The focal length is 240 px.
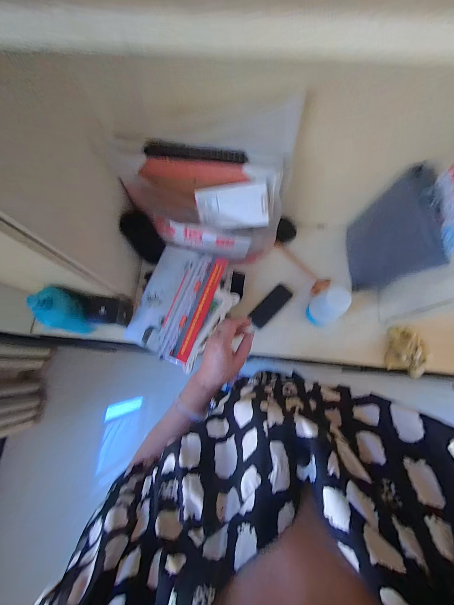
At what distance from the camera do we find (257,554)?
0.147 metres

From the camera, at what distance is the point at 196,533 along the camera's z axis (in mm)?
162

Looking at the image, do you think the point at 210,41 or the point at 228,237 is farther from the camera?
the point at 228,237

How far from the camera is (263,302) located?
0.710 m

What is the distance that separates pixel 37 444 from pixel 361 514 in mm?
1779

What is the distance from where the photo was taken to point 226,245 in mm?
631

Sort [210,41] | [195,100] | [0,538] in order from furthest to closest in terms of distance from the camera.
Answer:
[0,538], [195,100], [210,41]

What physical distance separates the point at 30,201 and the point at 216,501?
1.652 feet

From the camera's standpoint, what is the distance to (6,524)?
1.231 m

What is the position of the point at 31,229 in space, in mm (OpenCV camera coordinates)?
(-324, -120, 395)

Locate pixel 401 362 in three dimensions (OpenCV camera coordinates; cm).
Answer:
(46.5, 16.1, 63.7)

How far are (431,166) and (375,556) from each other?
2.276 ft

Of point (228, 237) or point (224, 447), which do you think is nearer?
point (224, 447)

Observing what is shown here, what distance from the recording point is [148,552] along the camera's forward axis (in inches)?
6.78

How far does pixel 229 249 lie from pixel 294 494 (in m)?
0.552

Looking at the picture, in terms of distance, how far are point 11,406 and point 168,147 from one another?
1279mm

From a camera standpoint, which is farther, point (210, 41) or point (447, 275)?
point (447, 275)

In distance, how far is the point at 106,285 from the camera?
2.045 ft

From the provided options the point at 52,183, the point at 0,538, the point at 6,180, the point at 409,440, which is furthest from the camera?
the point at 0,538

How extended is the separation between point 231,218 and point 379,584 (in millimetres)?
582

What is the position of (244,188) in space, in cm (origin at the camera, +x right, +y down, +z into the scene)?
(4.0, -26.0, 54.4)

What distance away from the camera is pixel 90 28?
13.4 centimetres

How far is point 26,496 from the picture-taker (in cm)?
131.1
